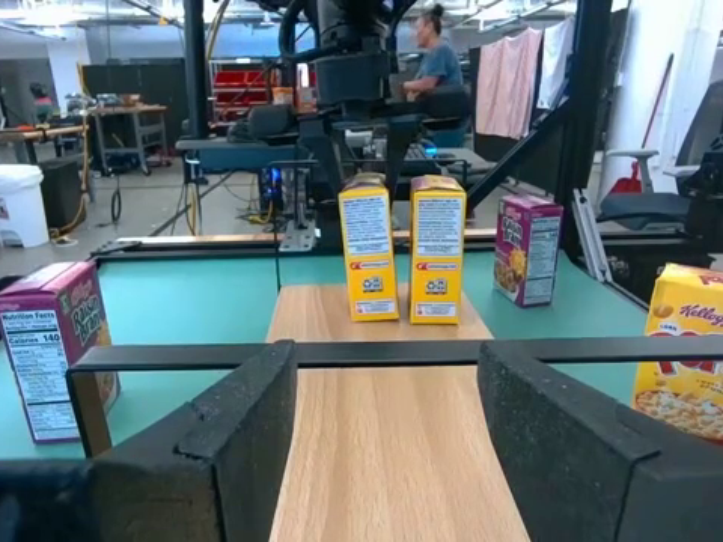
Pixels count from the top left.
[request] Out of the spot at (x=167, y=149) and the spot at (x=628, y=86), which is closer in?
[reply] The spot at (x=628, y=86) is nearer the lens.
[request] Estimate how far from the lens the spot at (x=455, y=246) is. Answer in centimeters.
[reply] Close to 43 cm.
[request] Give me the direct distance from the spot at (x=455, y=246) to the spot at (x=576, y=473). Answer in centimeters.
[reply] 37 cm or so.
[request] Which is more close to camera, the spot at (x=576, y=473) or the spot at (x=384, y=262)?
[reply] The spot at (x=576, y=473) is the nearer one.
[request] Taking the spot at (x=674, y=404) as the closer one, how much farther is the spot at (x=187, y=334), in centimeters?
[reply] About 17 cm.
